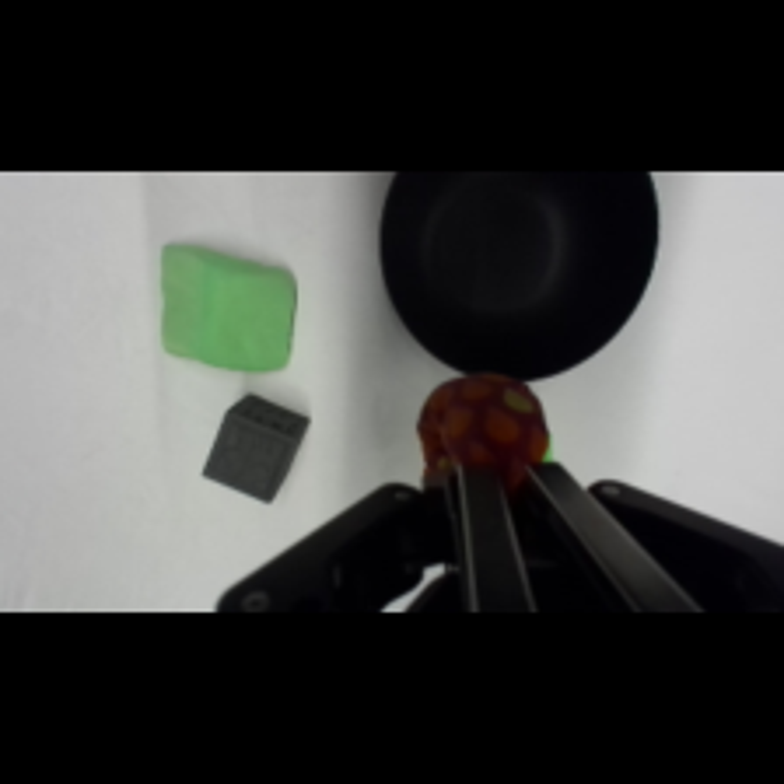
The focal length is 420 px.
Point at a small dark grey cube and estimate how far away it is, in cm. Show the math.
Pixel: (257, 446)
Opposite edges: (238, 487), (273, 407)
Apparent size = sqrt((273 - 238)**2 + (487 - 407)**2) = 87 px
Real size ~ 6.5 cm
Depth = focal length * real size / apparent size = 420 * 6.5 / 87 = 31.4 cm
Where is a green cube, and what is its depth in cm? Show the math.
Pixel: (222, 313)
Opposite edges: (167, 302), (292, 320)
Apparent size = sqrt((292 - 167)**2 + (320 - 302)**2) = 126 px
Real size ~ 9.0 cm
Depth = focal length * real size / apparent size = 420 * 9.0 / 126 = 30.0 cm
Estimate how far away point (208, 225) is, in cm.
32.2
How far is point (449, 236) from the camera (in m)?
0.323
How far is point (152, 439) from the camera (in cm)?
36.1
